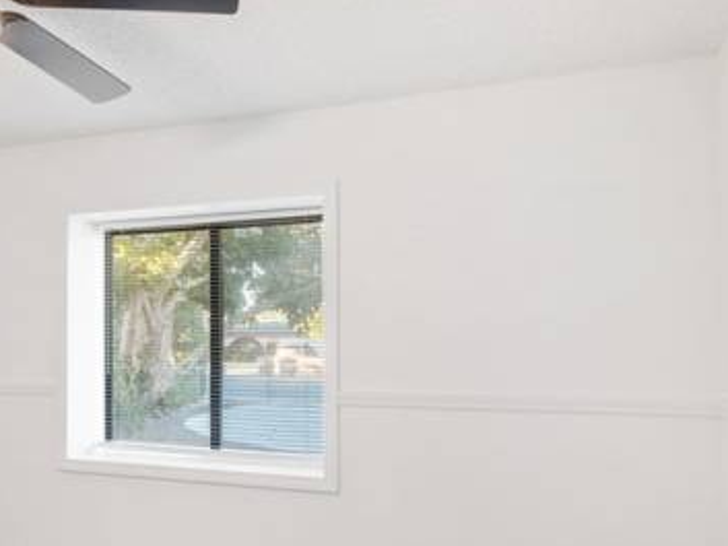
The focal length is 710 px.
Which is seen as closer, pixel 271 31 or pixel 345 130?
pixel 271 31

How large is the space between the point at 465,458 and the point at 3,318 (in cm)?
216

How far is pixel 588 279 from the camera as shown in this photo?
2644 mm

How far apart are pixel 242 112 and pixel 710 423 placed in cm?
199

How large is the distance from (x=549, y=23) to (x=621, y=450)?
137cm

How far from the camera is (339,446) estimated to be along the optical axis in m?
2.73

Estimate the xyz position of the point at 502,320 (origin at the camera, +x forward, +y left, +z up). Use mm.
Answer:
(2684, -461, -183)

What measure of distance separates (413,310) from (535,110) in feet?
2.61

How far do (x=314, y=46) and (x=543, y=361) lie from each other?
131 centimetres

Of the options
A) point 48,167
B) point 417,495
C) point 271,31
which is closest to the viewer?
point 271,31

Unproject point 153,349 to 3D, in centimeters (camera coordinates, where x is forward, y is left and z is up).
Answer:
(331, 102, -37)

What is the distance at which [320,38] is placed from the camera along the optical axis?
7.52 ft

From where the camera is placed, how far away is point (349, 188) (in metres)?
2.86

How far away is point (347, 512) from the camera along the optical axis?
2700mm

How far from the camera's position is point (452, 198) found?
2768 millimetres

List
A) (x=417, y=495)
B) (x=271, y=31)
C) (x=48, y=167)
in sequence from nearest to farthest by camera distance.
(x=271, y=31)
(x=417, y=495)
(x=48, y=167)

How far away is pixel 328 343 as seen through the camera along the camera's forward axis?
2.79 meters

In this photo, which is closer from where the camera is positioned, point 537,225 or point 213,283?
point 537,225

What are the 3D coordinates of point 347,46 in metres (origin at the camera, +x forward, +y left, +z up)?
(2.37, 0.08, 0.70)

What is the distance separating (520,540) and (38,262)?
2.34m

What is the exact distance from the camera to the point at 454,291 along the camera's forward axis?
273 centimetres

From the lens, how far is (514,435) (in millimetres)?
2624
